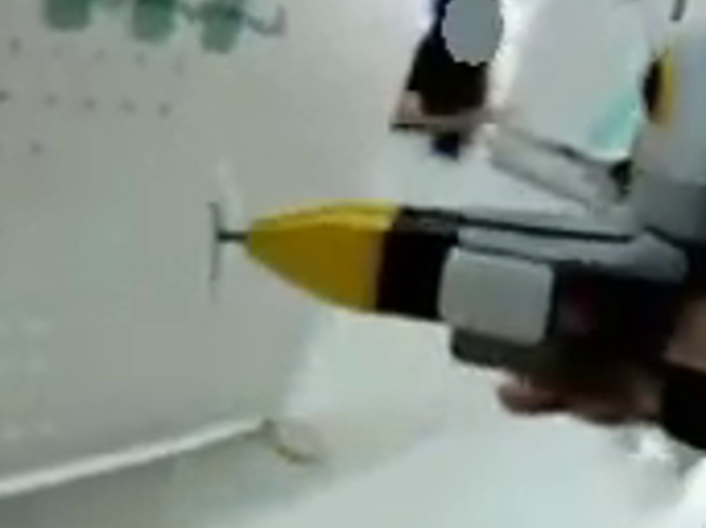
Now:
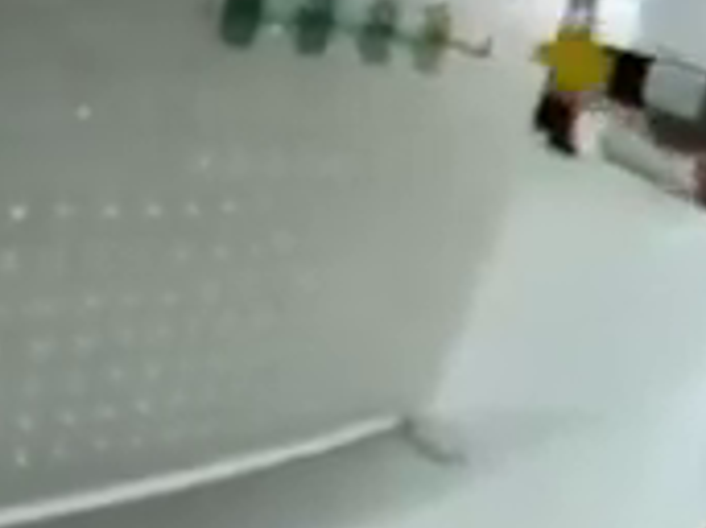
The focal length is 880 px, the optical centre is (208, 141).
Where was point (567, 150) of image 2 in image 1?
[453, 155]
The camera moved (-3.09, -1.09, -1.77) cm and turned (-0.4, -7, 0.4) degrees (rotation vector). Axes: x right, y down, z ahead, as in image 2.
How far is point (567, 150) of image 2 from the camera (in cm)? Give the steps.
Same point in image 1: (453, 155)
Lens distortion: too large to triangulate
Depth ≈ 201.4 cm
